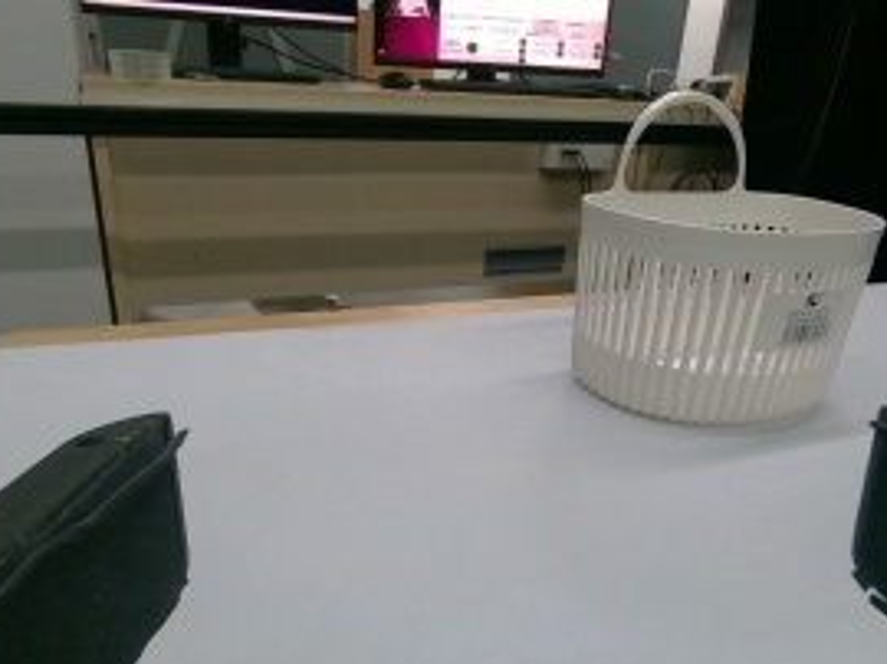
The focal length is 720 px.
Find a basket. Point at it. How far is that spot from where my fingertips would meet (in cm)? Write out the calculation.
Where the fingertips would meet: at (505, 441), depth ≈ 11.4 cm
Basket: at (714, 304), depth ≈ 33.4 cm
Ahead = object depth - fingertip depth = 33.4 - 11.4 = 22.0 cm
Right of the fingertips ≈ 11.7 cm
Down from the fingertips ≈ -5.0 cm
Total distance = sqrt(ahead^2 + right^2 + down^2) = sqrt(22.0^2 + 11.7^2 + (-5.0)^2) = 25.4 cm
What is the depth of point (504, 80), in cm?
182.7
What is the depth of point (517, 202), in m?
1.637
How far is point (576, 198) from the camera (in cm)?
169.1
